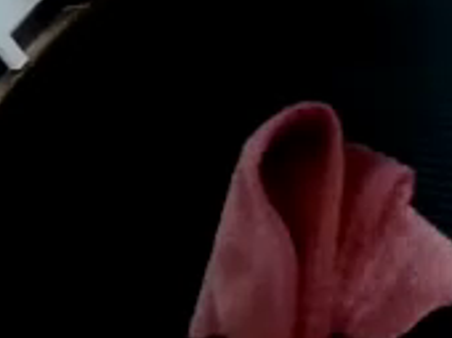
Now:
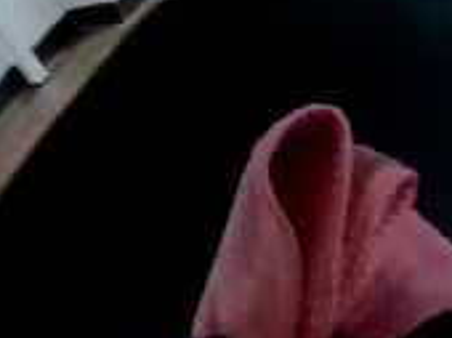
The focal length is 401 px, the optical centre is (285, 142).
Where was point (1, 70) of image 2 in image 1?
out of view
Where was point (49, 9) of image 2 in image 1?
out of view
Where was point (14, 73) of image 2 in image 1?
out of view
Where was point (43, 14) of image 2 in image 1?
out of view
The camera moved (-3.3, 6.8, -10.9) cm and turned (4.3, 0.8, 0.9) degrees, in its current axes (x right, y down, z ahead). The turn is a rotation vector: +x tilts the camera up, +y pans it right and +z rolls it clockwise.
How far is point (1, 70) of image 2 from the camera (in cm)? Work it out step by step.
Same point in image 1: out of view, so can't triangulate
Estimated depth ≈ 126.9 cm
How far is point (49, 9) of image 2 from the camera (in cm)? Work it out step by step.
Same point in image 1: out of view, so can't triangulate
Estimated depth ≈ 141.9 cm
